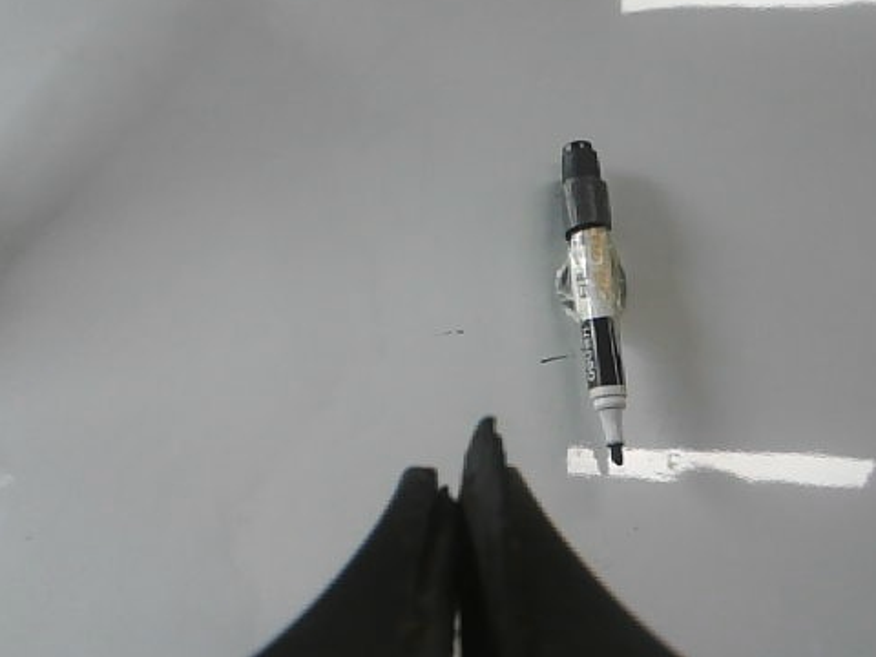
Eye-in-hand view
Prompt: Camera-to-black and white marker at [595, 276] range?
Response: 36.6 cm

